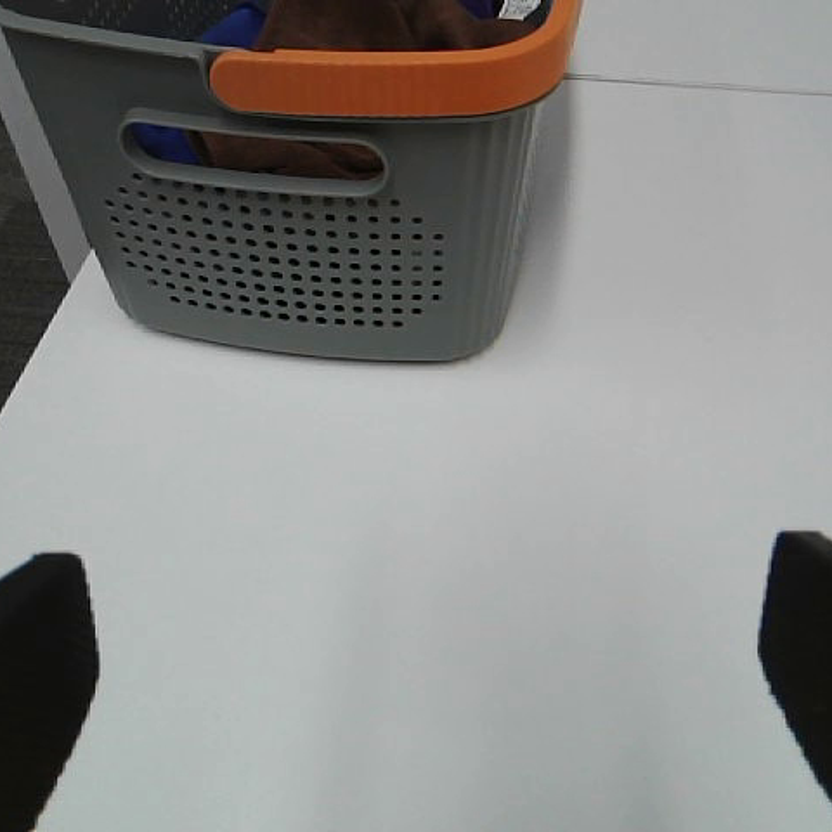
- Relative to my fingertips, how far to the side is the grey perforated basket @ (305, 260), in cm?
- For the grey perforated basket @ (305, 260): 5.3 centimetres to the left.
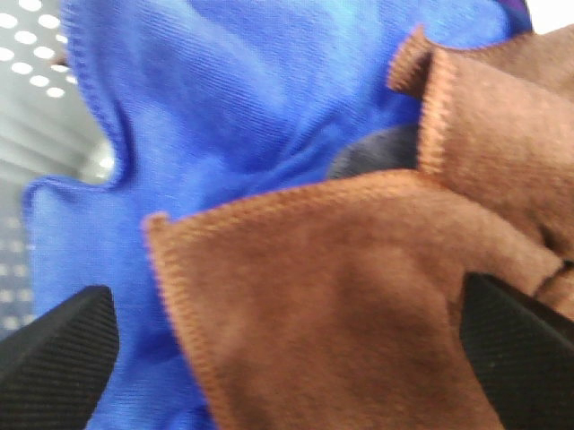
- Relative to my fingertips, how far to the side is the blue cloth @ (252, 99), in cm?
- For the blue cloth @ (252, 99): 1.1 centimetres to the left.
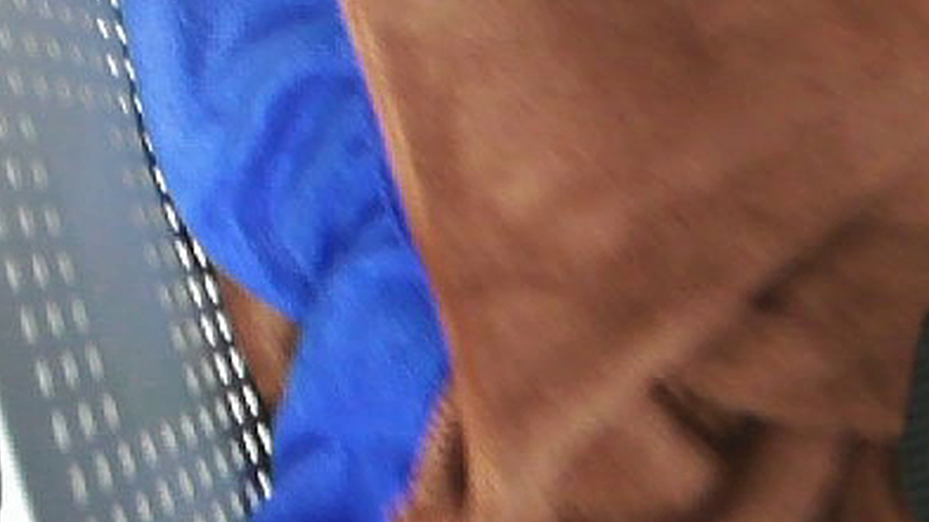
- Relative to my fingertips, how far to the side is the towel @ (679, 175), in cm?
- For the towel @ (679, 175): 5.5 centimetres to the right.
